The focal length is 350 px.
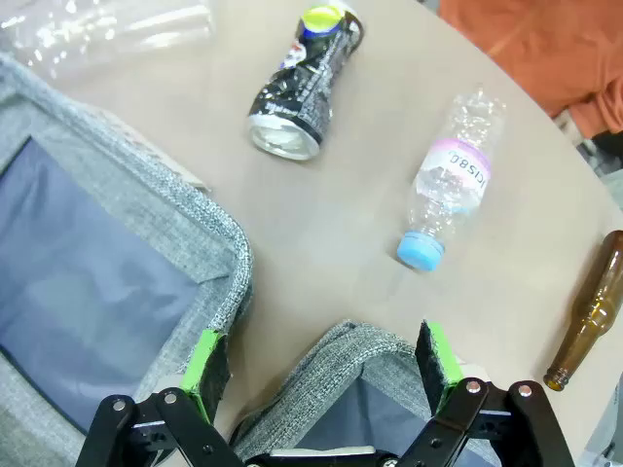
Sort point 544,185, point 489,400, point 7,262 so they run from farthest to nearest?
point 544,185, point 7,262, point 489,400

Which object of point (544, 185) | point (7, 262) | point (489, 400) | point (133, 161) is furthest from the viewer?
point (544, 185)

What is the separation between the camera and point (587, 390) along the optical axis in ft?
0.952

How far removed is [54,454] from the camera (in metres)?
0.169

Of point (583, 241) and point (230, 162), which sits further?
point (583, 241)

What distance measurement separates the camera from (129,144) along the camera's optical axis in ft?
0.557

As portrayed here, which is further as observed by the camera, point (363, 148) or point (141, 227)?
point (363, 148)

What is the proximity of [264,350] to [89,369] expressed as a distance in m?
0.140

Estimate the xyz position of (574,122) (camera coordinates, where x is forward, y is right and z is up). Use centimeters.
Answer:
(41.4, 40.5, 18.2)

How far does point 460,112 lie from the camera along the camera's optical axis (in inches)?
10.27

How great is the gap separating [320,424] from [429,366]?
0.511 ft

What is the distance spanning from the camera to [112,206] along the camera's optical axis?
23.8cm

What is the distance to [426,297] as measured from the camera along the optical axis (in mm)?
274

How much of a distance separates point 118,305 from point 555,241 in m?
0.404

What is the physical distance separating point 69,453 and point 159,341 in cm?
12.1

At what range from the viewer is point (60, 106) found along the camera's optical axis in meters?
0.173

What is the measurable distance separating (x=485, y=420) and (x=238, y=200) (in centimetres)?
22.2

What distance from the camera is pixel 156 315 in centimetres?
23.6

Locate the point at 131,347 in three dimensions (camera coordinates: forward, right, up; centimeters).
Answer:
(22.9, -13.3, -8.0)

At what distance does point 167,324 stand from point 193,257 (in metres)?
0.053

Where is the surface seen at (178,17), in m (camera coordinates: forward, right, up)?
(0.276, -0.129, 0.214)

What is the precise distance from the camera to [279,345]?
252mm

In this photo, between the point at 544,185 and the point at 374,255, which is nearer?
the point at 374,255
